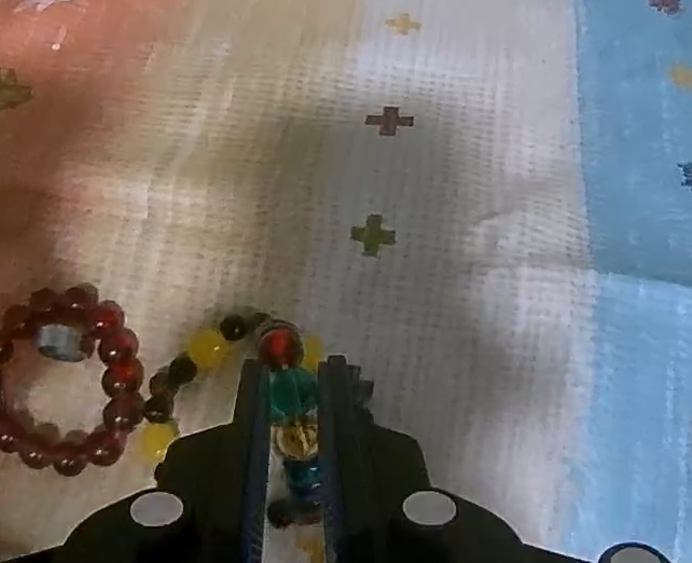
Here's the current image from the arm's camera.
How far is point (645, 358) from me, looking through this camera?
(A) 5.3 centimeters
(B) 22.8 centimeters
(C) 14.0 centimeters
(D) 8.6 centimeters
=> B
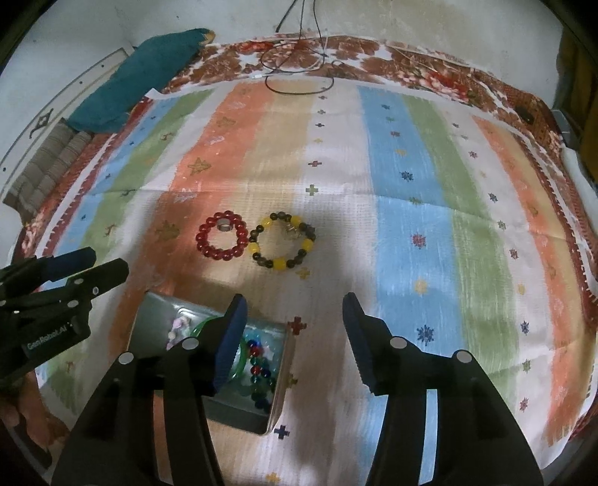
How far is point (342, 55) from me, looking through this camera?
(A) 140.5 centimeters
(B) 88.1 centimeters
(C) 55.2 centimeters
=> C
